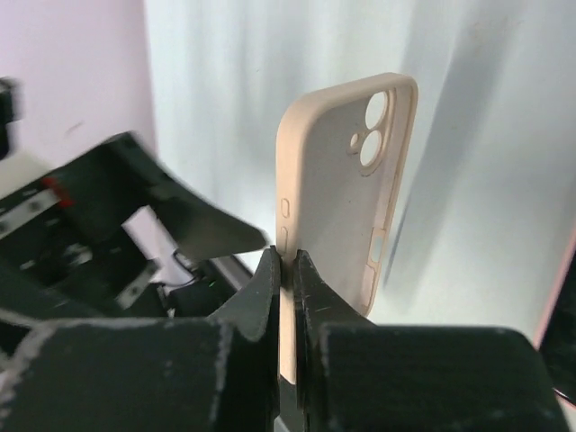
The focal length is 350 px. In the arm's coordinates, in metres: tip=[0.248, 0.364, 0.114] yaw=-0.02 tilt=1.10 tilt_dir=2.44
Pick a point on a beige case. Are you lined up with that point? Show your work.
Beige case: pixel (337, 191)
Spot straight below the gripper: (329, 247)
Error right in the picture ~ 0.003 m
Error up in the picture ~ 0.026 m
Picture right, in the arm's axes = (cos(yaw), sin(yaw)) = (cos(-0.02), sin(-0.02)) = (1.000, -0.020)
Picture up, in the arm's axes = (-sin(yaw), cos(yaw)) = (0.020, 1.000)
Move = error right * picture right + error up * picture up = 0.003 * (1.000, -0.020) + 0.026 * (0.020, 1.000) = (0.004, 0.026) m
Target = tip + move = (0.248, 0.364) + (0.004, 0.026) = (0.252, 0.390) m
Distance to move = sqrt(0.004**2 + 0.026**2) = 0.026 m
Lined up (within 0.02 m)? 0.026 >= 0.02, so no
